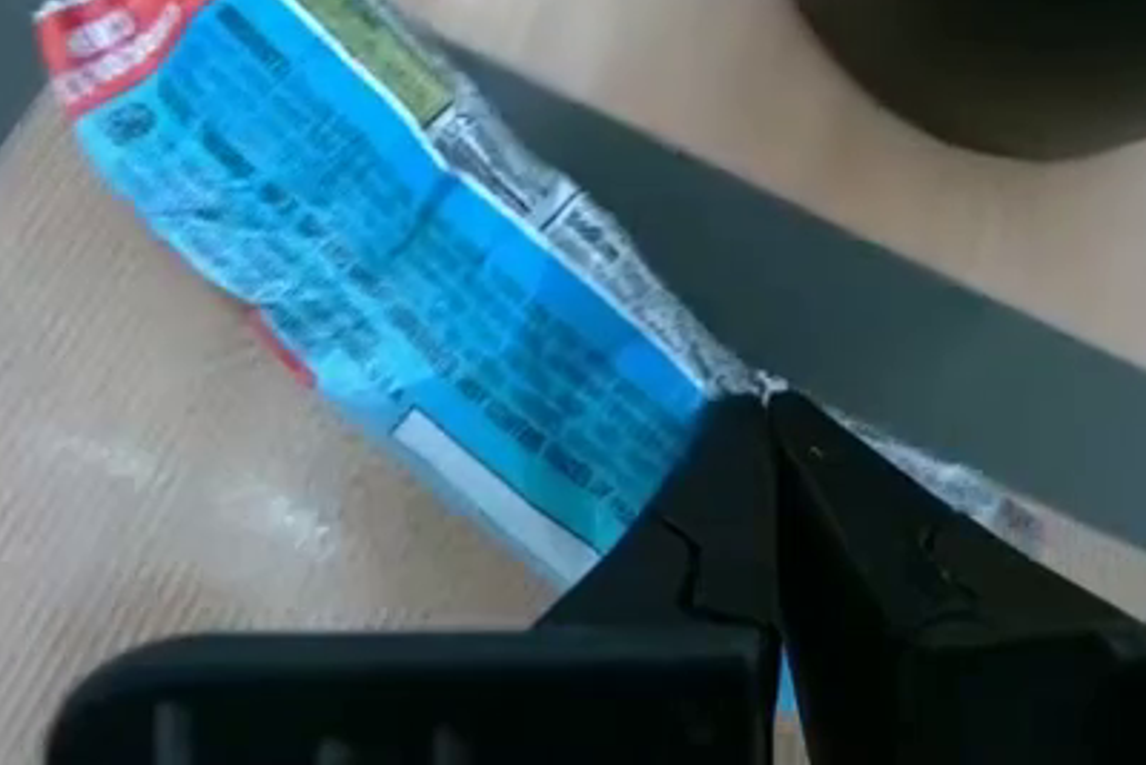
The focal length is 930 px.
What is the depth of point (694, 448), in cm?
9.0
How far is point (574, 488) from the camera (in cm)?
10.7
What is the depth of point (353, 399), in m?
0.107
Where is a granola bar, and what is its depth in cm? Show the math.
Location: (379, 224)
Edge pixels: (267, 340), (493, 113)
Apparent span = sqrt((493 - 267)^2 + (340 - 113)^2) = 320 px
Physical span: about 3.8 cm
Distance = focal length * physical span / apparent span = 930 * 3.8 / 320 = 11.0 cm
